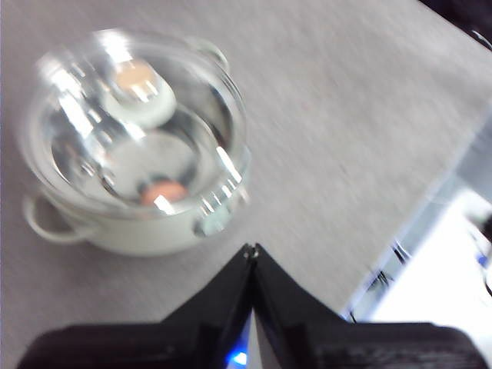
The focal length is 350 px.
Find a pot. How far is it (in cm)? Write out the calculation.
Pixel: (138, 231)
Edges: (20, 149), (243, 135)
Span in pixels = √((243 − 20)² + (149 − 135)²) = 223 px
Actual span ≈ 23.3 cm
Depth = focal length × actual span / span in pixels = 350 × 23.3 / 223 = 36.6 cm
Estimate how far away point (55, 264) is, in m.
0.44
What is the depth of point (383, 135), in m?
0.62
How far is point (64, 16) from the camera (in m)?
0.64
